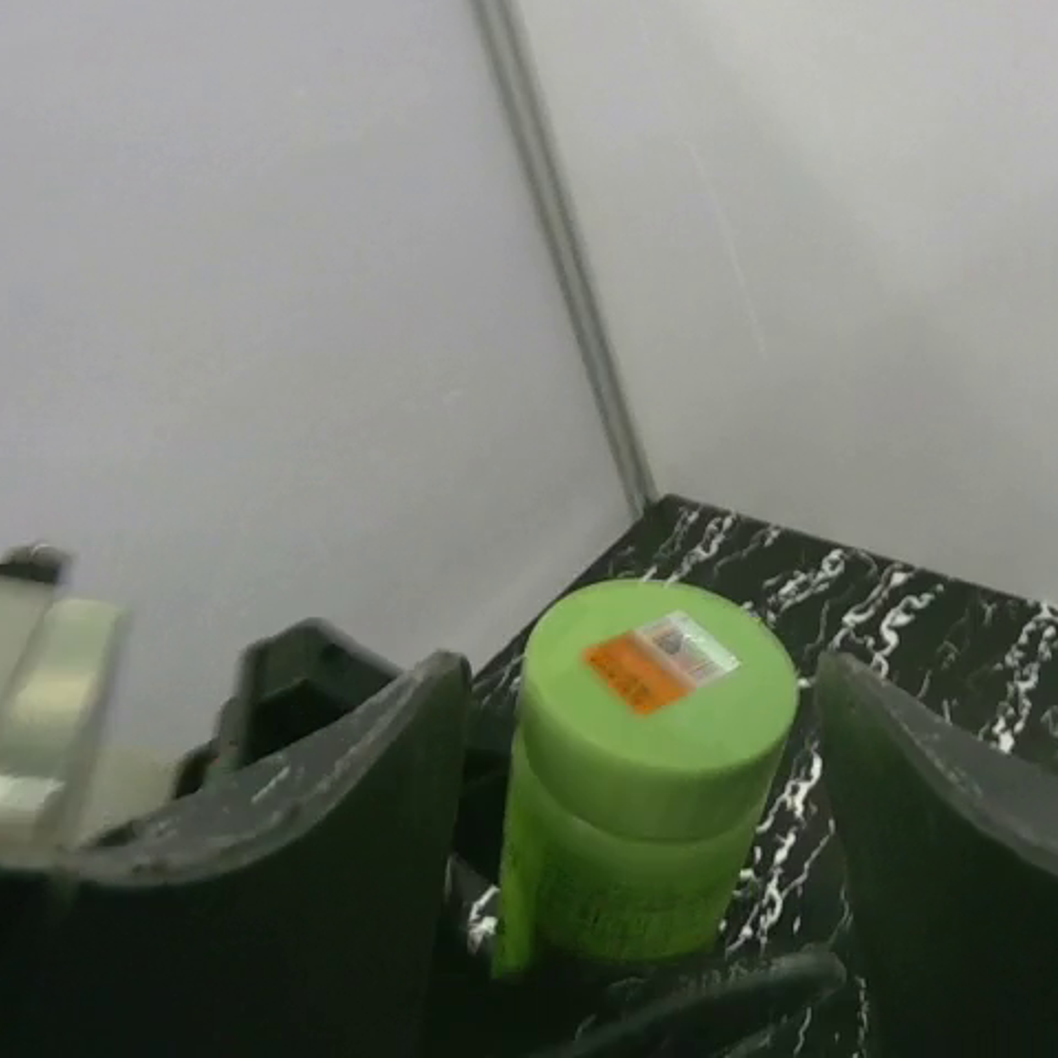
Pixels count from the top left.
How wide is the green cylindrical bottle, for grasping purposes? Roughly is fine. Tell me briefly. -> The real-world width of the green cylindrical bottle is close to 0.04 meters.
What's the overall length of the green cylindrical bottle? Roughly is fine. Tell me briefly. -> The real-world length of the green cylindrical bottle comes to approximately 0.07 meters.
